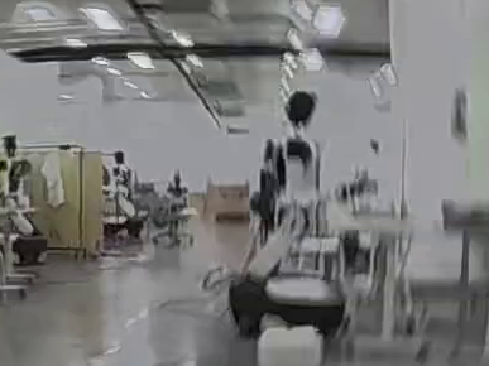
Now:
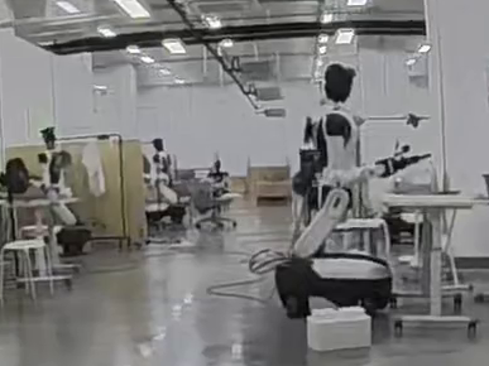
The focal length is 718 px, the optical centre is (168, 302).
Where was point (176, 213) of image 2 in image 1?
[133, 227]
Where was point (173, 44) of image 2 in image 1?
[141, 58]
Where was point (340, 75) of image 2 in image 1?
[303, 100]
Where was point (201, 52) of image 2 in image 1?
[168, 67]
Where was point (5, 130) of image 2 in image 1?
out of view
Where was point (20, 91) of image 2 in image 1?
out of view
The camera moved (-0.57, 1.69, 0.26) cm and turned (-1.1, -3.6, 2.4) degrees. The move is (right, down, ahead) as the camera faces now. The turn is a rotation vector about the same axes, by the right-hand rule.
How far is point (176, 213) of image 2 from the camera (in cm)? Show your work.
In image 1: (133, 227)
Lens distortion: small
Corrected for the turn = (133, 227) rotated by (1.1, 3.6, -2.4) degrees = (175, 214)
Shift in x = 175 − 176 = -1 px, too small to triangulate
Depth ≈ 774.1 cm
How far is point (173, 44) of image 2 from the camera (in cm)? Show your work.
In image 1: (141, 58)
Lens distortion: too large to triangulate
Depth ≈ 775.3 cm
